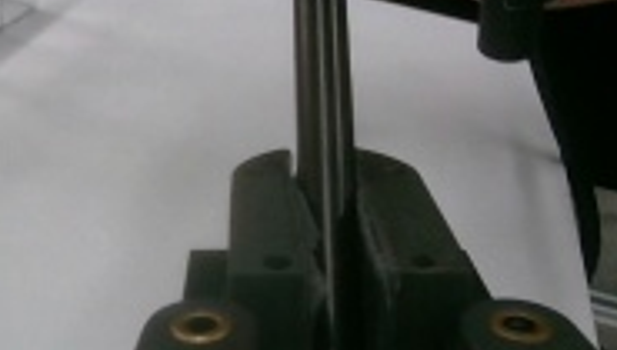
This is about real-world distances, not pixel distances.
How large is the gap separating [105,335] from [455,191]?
18.5 centimetres

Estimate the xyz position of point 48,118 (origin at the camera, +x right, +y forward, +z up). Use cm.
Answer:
(-12.2, 33.1, 2.7)

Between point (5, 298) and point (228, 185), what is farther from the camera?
point (228, 185)

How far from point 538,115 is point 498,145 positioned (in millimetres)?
58

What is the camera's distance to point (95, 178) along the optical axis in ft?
0.984

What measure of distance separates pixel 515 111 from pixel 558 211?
100 mm

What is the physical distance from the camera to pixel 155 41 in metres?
0.419

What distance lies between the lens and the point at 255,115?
0.371 metres

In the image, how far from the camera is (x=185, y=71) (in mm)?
395

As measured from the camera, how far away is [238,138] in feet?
1.148

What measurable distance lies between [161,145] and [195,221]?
56mm

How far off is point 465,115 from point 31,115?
236 millimetres

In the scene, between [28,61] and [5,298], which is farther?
[28,61]

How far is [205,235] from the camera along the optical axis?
0.285 meters

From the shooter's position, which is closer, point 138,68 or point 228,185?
point 228,185

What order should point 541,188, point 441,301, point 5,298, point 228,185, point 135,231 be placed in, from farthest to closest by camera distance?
point 541,188 > point 228,185 > point 135,231 > point 5,298 > point 441,301

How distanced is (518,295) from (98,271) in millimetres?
164

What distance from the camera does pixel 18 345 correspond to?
0.221m

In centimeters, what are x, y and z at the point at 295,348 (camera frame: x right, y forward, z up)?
(-0.1, 7.4, -1.8)

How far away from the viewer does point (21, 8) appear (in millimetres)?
407

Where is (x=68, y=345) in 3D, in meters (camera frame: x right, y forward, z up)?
(-0.077, 0.225, -0.054)

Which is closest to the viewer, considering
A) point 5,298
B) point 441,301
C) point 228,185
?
point 441,301

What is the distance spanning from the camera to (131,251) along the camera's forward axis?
0.878 feet
